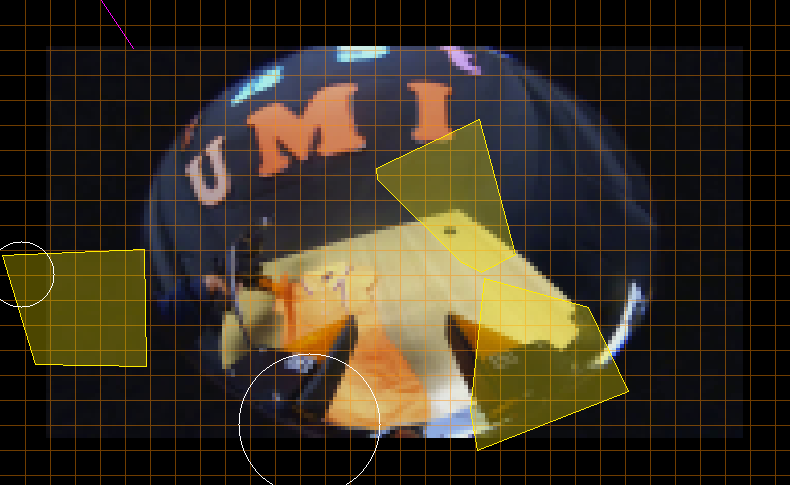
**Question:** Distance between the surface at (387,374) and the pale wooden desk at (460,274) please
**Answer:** Around 33.8 cm.

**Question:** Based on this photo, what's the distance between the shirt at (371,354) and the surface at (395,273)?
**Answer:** It comes to 26.2 cm.

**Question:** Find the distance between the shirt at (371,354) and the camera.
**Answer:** Estimated at 29.2 cm.

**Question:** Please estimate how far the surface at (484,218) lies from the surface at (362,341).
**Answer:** roughly 82.8 cm

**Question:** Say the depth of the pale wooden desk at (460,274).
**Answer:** Close to 45.1 cm.

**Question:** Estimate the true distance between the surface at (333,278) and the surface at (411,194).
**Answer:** Just about 42.4 cm.

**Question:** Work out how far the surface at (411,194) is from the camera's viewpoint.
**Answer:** Close to 61.5 cm.

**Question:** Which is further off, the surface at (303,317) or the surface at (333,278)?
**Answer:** My answer is the surface at (333,278).

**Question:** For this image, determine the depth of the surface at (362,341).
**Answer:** I'd say 31.9 cm.

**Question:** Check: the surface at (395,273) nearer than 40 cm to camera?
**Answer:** No

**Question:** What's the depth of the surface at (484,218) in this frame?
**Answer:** The surface at (484,218) sits about 81.2 cm away.

